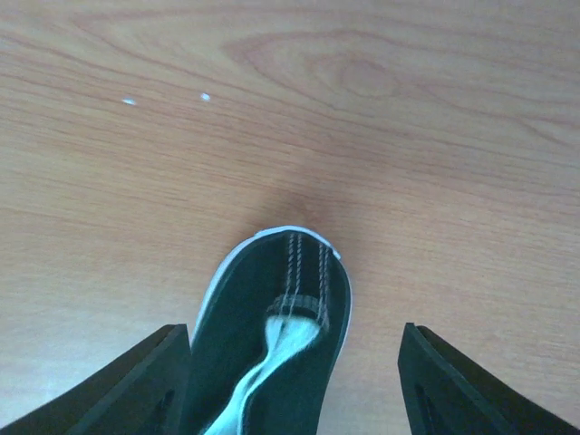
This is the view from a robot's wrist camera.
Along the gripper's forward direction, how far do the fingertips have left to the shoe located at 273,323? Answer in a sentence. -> For the fingertips to be even with the shoe located at 273,323, the arm must advance 2.4 cm.
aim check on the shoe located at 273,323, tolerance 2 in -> Yes
